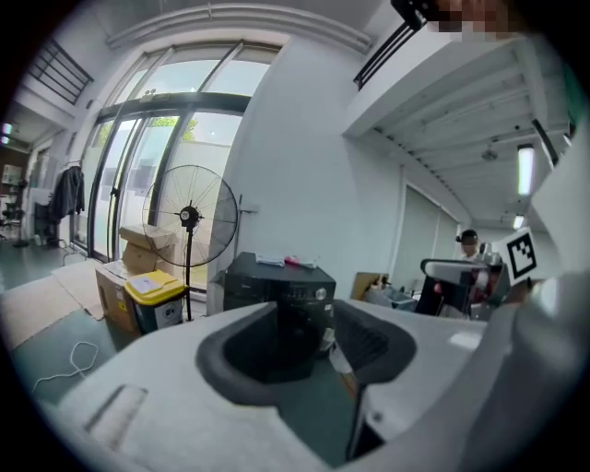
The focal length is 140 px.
Estimate depth: pixel (329, 120). Answer: approx. 1.43 m
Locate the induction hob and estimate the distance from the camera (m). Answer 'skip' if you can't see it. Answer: skip
Distance of the washing machine from camera < 1 m? Answer 'skip' if you can't see it. Answer: yes
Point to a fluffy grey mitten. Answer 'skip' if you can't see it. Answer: skip
